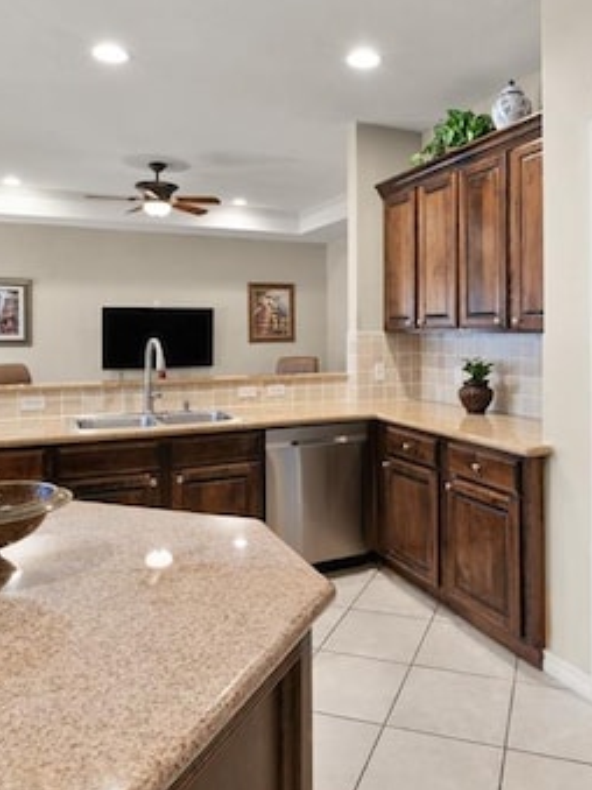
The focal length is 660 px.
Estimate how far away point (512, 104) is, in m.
3.006
